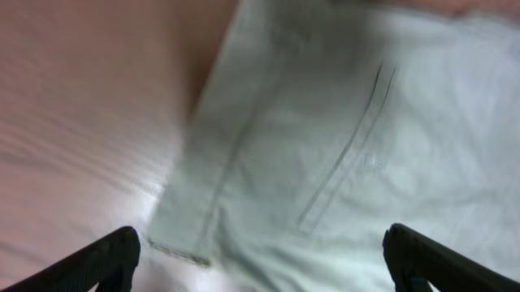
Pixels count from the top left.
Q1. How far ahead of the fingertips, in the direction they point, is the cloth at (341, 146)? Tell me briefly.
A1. Something like 0.112 m.

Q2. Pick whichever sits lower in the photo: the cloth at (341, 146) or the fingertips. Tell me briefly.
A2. The fingertips are lower in the photo.

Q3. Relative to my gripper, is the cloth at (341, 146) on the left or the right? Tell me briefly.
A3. Right.

